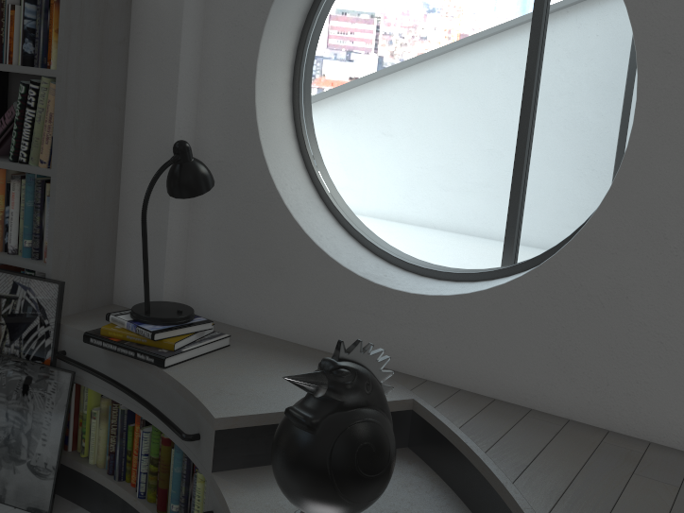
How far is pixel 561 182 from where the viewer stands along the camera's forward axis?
38.9 m

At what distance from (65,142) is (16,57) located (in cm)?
41

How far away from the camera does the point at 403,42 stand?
33.6 meters

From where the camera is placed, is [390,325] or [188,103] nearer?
[390,325]

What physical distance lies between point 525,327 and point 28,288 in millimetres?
1901

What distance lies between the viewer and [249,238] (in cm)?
339

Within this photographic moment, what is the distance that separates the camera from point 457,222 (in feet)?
76.1

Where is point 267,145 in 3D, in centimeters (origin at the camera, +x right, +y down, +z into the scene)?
(-30, -44, 333)

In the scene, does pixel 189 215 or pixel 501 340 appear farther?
pixel 189 215

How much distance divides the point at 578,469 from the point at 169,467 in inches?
54.9

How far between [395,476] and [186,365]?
0.83m

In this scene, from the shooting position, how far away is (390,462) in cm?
213

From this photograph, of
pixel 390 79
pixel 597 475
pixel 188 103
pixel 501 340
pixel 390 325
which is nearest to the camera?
pixel 597 475

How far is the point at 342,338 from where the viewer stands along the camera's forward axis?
3225mm

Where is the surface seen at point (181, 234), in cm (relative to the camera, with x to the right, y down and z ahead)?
(-66, -9, 351)

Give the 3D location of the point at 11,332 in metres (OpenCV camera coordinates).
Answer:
(-1.29, 0.29, 3.36)

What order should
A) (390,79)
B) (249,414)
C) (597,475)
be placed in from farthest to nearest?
(390,79) → (249,414) → (597,475)

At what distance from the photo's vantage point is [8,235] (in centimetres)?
343

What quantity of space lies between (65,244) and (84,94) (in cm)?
59

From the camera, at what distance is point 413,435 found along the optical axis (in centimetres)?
287

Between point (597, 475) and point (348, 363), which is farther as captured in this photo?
point (597, 475)

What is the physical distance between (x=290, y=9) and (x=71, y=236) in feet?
4.11

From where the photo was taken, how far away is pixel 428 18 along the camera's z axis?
110 feet
